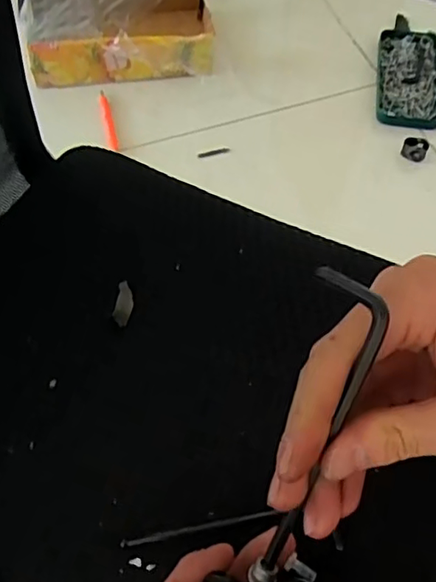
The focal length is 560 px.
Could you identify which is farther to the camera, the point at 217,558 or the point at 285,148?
the point at 285,148

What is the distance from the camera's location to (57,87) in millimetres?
1054

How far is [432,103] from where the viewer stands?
1.094 metres

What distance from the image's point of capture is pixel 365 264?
364 millimetres

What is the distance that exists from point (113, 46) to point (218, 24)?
0.274 meters

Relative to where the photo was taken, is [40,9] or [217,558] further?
[40,9]

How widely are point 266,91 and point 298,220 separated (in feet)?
0.937

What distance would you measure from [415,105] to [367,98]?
9.1cm

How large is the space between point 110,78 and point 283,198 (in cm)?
40.4

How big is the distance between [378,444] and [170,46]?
97.9 cm

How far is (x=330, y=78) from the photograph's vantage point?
3.672 ft

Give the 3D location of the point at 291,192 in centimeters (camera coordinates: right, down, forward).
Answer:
(13.0, -17.3, 98.9)

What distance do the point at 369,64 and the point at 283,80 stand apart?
17.5 cm

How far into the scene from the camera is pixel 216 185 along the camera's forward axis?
984 mm

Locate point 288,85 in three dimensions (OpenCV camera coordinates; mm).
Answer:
(138, -404, 1113)

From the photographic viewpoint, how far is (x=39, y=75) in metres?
1.032

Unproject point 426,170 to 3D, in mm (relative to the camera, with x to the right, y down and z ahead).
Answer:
(372, -215, 1005)

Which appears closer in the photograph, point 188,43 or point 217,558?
point 217,558

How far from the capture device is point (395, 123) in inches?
41.50

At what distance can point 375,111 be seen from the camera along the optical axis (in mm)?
1070

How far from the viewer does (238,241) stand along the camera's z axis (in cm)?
36.9
